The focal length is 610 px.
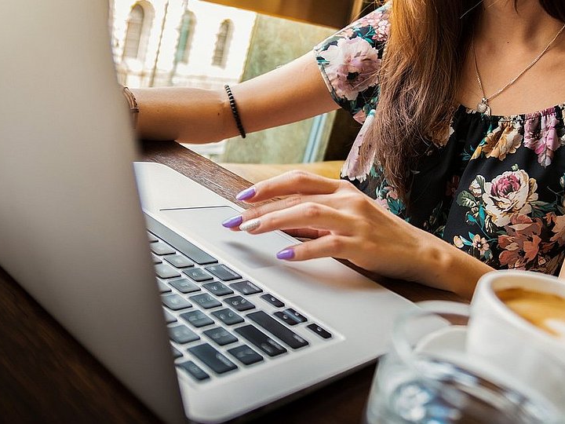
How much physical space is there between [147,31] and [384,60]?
7.88 ft

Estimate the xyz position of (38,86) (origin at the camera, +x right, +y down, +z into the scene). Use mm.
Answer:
(-111, -57, 280)

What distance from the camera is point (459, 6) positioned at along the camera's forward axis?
1021 mm

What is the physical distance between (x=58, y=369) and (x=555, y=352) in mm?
253

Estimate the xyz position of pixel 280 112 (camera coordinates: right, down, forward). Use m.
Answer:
(0.00, -0.18, 1.12)

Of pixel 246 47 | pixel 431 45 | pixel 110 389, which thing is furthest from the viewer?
pixel 246 47

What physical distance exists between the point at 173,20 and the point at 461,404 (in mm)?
3003

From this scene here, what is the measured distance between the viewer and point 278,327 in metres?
0.41

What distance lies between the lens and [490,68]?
3.33 ft

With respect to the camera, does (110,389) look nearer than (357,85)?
Yes

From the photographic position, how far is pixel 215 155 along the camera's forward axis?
307 cm

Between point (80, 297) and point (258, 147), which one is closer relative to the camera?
point (80, 297)

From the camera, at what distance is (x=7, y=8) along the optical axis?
28 centimetres

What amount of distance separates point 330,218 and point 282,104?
0.55 m

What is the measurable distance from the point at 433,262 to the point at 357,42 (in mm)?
598

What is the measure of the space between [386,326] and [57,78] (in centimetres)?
31

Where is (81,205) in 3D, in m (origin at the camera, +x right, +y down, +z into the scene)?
(-0.09, 0.00, 0.28)

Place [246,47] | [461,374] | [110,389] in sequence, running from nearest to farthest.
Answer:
[461,374] → [110,389] → [246,47]

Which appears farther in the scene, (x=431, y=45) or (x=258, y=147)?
(x=258, y=147)

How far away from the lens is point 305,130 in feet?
9.86

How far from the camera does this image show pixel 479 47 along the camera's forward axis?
1042mm

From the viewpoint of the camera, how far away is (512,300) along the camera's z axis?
0.99 feet

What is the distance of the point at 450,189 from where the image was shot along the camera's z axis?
99 centimetres
